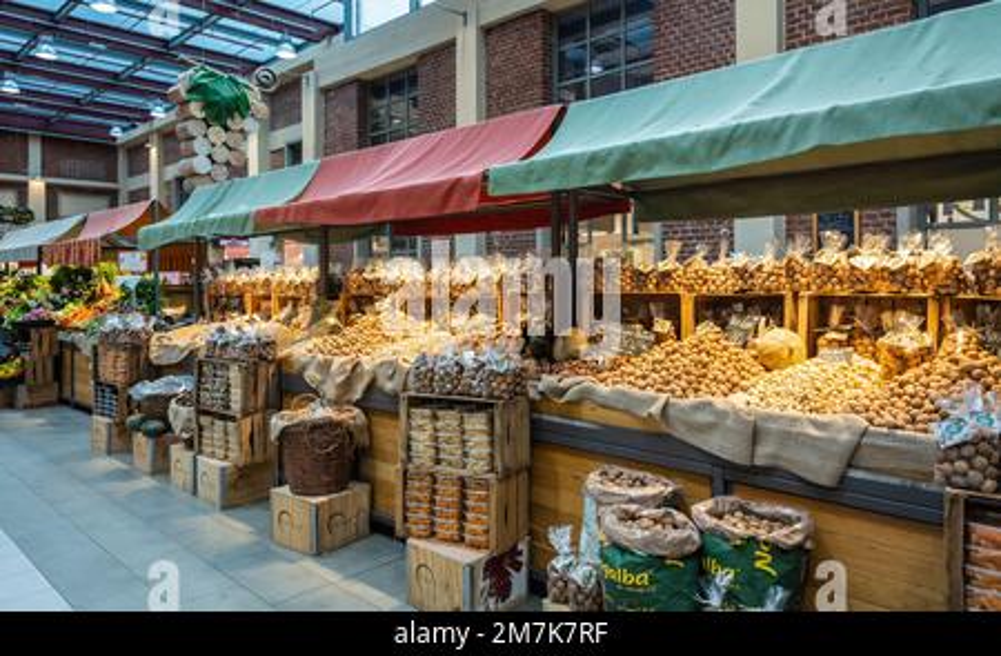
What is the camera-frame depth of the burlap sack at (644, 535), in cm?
253.9
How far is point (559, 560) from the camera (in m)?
2.840
